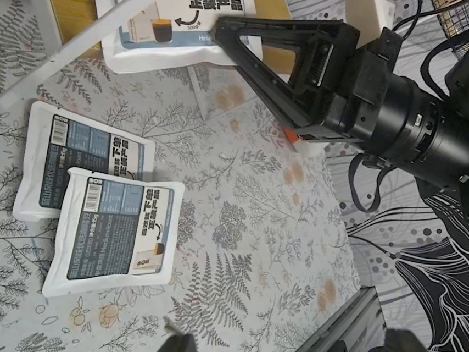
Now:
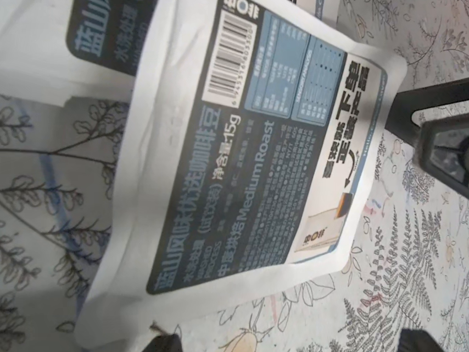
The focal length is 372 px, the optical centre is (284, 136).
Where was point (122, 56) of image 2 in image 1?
[56, 204]
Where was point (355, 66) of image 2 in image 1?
[150, 190]
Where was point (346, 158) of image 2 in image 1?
[154, 227]
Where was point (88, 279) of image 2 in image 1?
[47, 276]
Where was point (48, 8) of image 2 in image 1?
[34, 195]
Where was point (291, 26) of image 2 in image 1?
[114, 183]
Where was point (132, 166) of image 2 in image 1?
[61, 235]
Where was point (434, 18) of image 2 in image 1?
[231, 149]
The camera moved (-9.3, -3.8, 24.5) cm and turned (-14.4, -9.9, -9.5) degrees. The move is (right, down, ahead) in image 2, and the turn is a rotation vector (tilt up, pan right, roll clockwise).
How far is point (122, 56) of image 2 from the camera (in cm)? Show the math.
Match in image 1: (56, 204)
Lens distortion: small, but non-square pixels can throw off triangulation
Depth ≈ 9.2 cm
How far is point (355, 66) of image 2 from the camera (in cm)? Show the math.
Match in image 1: (150, 190)
Lens distortion: small
Without the rotation = (150, 190) rotated by (14.4, 9.9, 9.5) degrees = (220, 79)
Shift in x = 220 - 355 = -135 px
Pixels from centre = 220 - 284 = -64 px
Depth = (focal length * move right - pixels from centre * move ahead) / shift = (372 * (-9.3) - (-64) * 24.5) / (-135) = (-3459.6 - (-1568)) / (-135) = -1891.6 / (-135) = 14.0 cm
